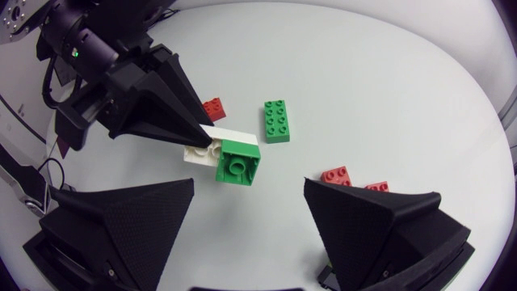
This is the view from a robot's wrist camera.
**Question:** Any idea how wide the green brick at [275, 113] is? Use inches.
**Answer:** ~1.2 in

**Question:** Give the depth of the green brick at [275, 113] relative to the camera. Use inches.
**Answer:** ~10.4 in

